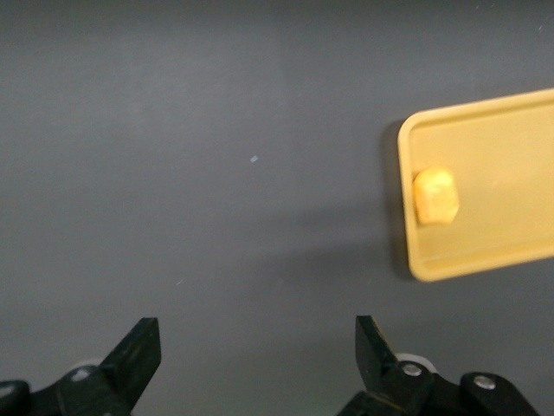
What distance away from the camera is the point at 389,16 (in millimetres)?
472

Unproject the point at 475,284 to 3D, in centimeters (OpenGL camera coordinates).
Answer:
(33.4, -12.4, -56.7)

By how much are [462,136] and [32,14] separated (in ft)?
2.039

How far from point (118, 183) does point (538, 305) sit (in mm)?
727

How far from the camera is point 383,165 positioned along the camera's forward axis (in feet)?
1.681

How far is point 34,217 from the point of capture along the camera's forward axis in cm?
48.3

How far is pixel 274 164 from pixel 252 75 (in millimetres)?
128

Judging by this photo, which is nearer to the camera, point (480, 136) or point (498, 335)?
point (480, 136)

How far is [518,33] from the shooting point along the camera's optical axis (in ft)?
1.612

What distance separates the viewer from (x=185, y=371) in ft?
1.807

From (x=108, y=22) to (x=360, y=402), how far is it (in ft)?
1.737

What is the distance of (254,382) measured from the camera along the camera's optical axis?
56.5 centimetres

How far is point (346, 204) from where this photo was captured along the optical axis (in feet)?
1.706

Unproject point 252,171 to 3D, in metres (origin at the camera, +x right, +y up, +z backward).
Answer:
(-0.040, 0.060, -0.497)

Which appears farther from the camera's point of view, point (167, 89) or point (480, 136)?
point (480, 136)

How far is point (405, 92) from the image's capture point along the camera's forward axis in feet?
1.620

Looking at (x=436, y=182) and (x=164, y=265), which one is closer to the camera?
(x=436, y=182)

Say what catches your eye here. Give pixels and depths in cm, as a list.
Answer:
- tray (503, 173): 52.5 cm
- potato (435, 197): 48.1 cm
